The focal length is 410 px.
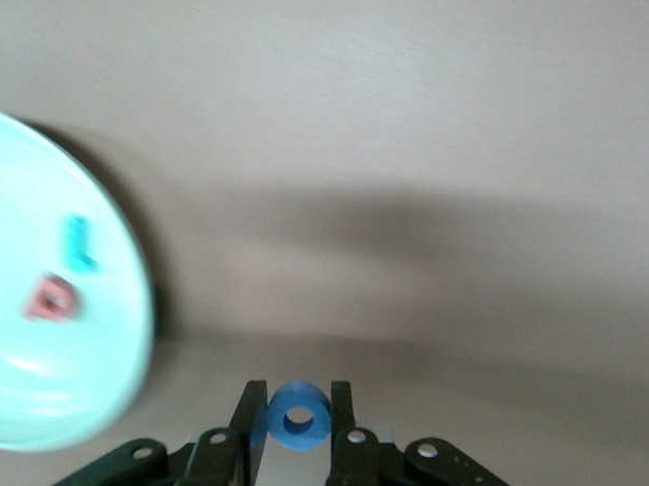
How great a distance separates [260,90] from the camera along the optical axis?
205 mm

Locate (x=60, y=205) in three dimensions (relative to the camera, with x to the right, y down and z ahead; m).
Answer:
(-0.145, -0.021, 0.224)

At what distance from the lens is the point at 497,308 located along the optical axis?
21.6cm

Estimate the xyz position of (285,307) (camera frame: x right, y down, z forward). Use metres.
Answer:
(-0.022, 0.036, 0.230)

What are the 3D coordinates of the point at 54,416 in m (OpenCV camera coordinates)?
(-0.166, 0.107, 0.250)

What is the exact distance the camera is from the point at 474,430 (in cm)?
23.5

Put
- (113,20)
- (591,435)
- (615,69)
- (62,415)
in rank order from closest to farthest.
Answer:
1. (615,69)
2. (113,20)
3. (591,435)
4. (62,415)

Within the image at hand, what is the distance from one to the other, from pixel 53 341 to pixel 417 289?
0.218 meters

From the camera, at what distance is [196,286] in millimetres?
233

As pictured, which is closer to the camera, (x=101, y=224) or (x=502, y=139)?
(x=502, y=139)

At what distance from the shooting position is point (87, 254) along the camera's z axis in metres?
0.227

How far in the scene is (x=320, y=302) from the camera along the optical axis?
0.746ft

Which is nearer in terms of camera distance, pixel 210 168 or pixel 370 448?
pixel 370 448

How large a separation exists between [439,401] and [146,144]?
21.4cm

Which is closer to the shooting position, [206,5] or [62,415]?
[206,5]

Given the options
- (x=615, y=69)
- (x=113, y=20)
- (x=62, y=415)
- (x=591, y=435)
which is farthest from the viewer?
(x=62, y=415)

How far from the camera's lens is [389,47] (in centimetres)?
19.3

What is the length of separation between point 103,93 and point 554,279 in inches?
9.91

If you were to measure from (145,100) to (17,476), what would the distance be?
0.278 m

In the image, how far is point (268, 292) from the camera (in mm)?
229

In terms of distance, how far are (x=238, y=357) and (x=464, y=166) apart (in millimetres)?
163

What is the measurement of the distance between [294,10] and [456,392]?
21.6 cm

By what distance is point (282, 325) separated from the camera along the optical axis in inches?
9.18
